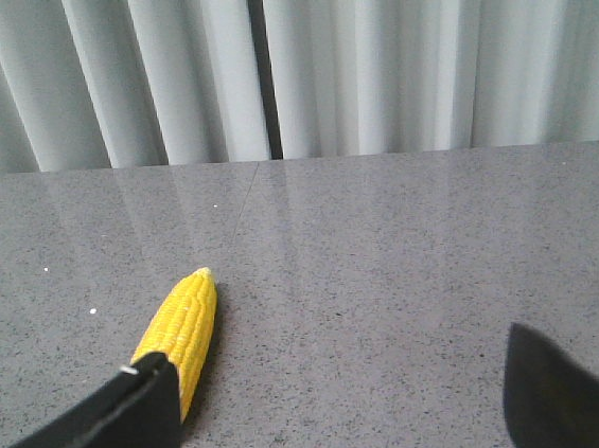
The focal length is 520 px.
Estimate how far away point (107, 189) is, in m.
0.723
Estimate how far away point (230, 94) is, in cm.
73.4
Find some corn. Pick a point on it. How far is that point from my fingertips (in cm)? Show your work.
Where the fingertips would meet: at (348, 385), depth ≈ 11.7 cm
Corn: at (185, 324), depth ≈ 39.8 cm
Forward = object depth − fingertip depth = 39.8 − 11.7 = 28.1 cm
Right of the fingertips ≈ -11.7 cm
Down from the fingertips ≈ 3.1 cm
Total distance = √(forward² + right² + down²) = √(28.1² + (-11.7)² + 3.1²) = 30.6 cm
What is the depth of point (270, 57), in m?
0.711
